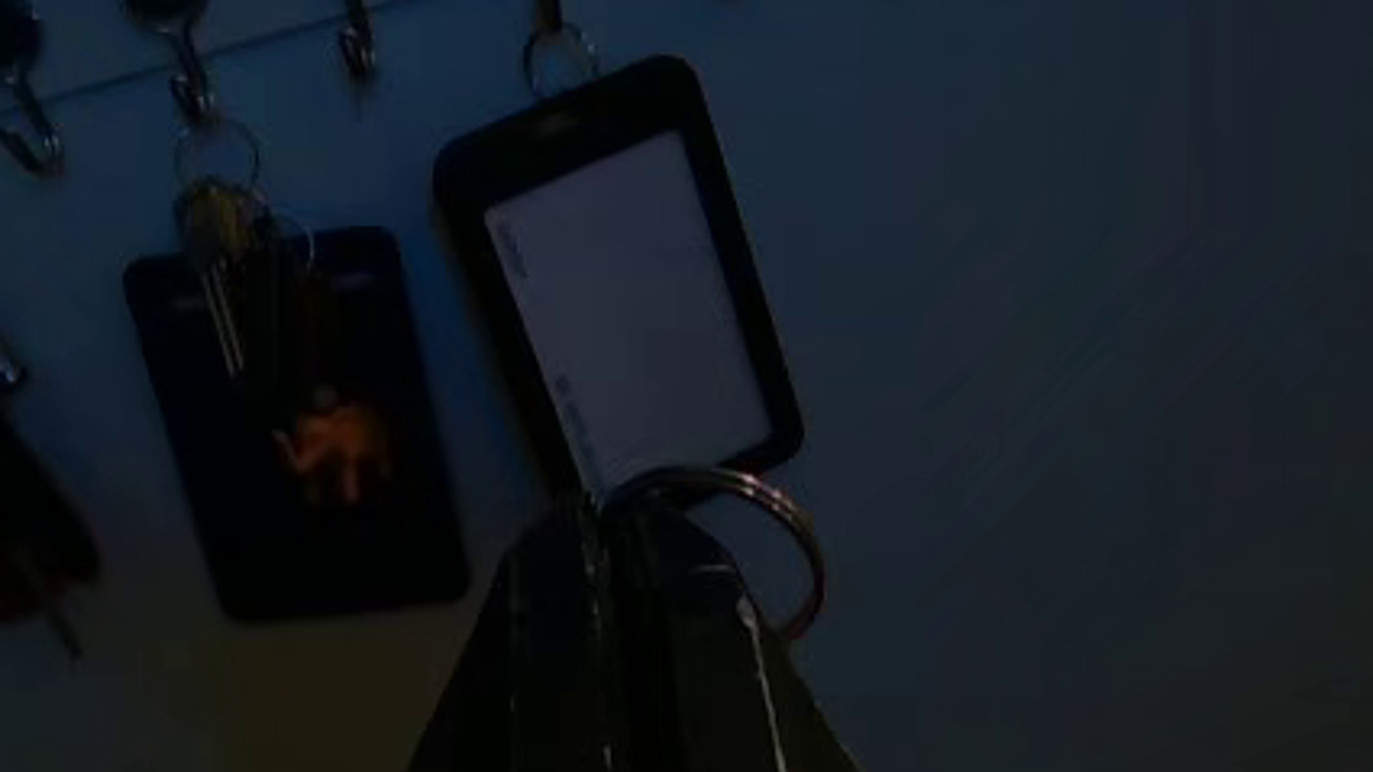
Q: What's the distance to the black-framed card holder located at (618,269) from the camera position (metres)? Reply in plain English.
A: From where the picture was taken, the black-framed card holder located at (618,269) is about 0.266 metres away.
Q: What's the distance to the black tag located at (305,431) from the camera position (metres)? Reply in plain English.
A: From where the picture was taken, the black tag located at (305,431) is about 0.274 metres away.
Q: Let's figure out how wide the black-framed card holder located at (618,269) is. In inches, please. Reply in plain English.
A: In reality, the black-framed card holder located at (618,269) is 2.2 inches wide.
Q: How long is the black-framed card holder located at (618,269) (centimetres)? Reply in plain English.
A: The true length of the black-framed card holder located at (618,269), not its pixel size, is 8.0 centimetres.
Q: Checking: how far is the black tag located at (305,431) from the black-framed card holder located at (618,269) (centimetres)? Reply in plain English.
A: The segment joining the black tag located at (305,431) and the black-framed card holder located at (618,269) has a length of 7.3 centimetres.
